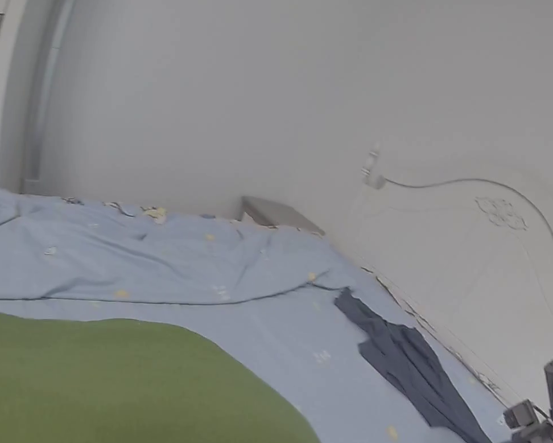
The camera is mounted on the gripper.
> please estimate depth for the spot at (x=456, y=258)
about 1.097 m
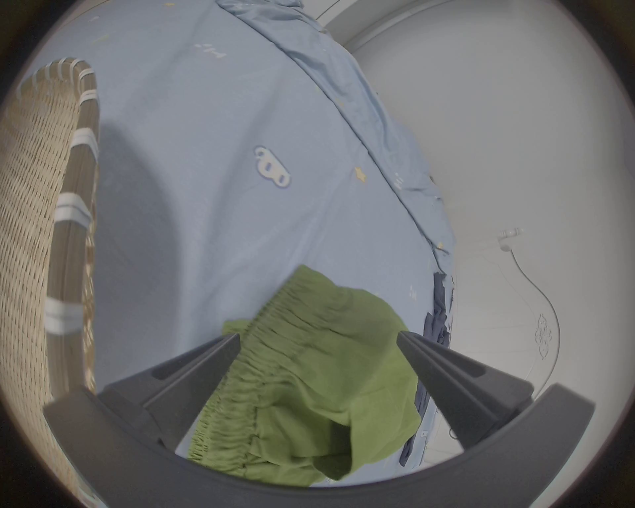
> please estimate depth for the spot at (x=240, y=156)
about 0.142 m
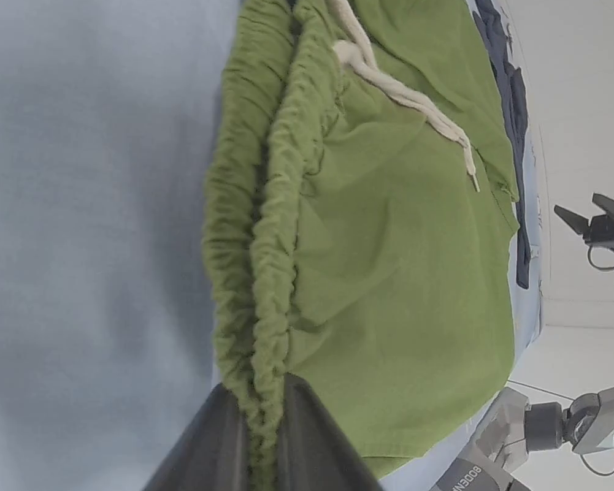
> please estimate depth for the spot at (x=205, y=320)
about 0.096 m
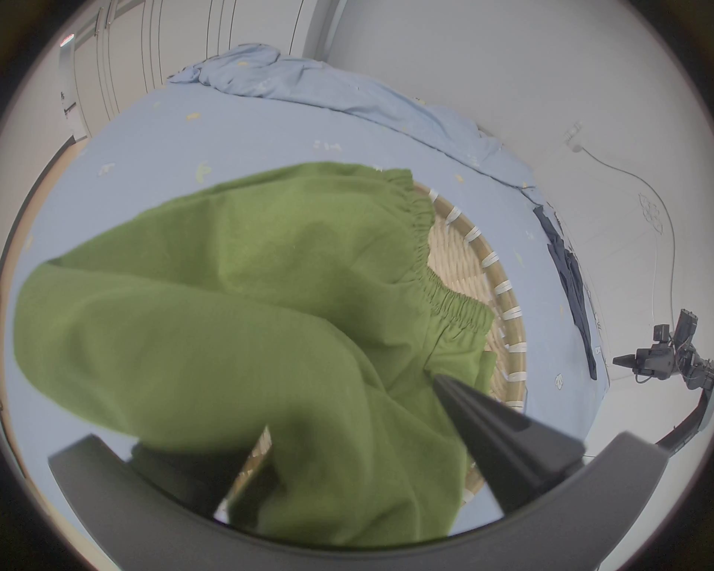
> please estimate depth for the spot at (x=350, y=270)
about 0.110 m
